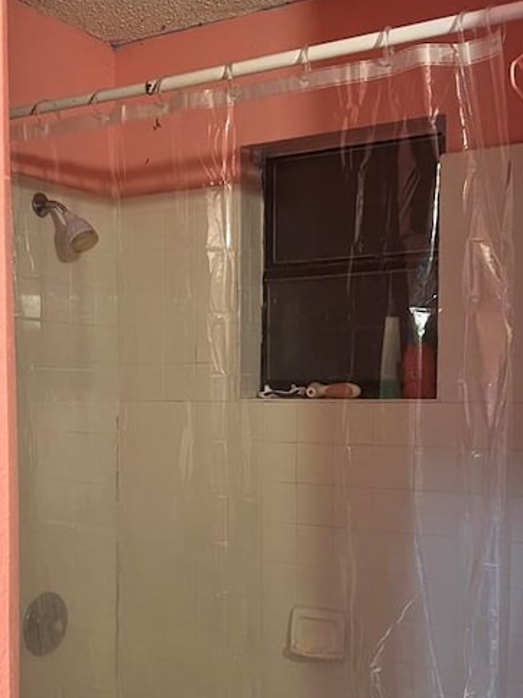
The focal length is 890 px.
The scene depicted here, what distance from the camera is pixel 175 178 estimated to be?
225 cm

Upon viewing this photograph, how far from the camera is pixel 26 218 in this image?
2.31 meters

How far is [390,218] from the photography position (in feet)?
6.78

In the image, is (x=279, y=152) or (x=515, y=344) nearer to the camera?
(x=515, y=344)

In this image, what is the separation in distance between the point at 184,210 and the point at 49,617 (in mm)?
1085

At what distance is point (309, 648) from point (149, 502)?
541mm

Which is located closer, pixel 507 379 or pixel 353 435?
pixel 507 379

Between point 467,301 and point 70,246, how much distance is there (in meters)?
1.06

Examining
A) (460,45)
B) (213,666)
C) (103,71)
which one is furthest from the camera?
(103,71)

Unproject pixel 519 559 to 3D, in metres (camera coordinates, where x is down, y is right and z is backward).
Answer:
(0.46, 0.56, -1.93)

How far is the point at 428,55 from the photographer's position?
67.9 inches

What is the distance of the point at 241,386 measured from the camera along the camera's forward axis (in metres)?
2.22

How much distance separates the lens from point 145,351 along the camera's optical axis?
7.56 feet

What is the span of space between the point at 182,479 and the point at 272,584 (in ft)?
1.15

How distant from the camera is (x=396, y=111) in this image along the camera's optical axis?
1951 millimetres

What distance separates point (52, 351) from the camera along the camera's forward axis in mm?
2322

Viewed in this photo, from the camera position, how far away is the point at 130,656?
2233 mm

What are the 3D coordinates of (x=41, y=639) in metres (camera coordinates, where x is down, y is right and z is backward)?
(0.74, -0.56, -2.21)

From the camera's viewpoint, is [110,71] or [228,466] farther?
[110,71]

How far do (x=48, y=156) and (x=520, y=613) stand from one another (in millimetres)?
1587

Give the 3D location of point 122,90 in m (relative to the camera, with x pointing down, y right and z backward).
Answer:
(-0.57, -0.31, -2.06)

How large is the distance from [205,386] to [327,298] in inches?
14.8

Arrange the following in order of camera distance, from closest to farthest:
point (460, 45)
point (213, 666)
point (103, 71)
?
point (460, 45) → point (213, 666) → point (103, 71)
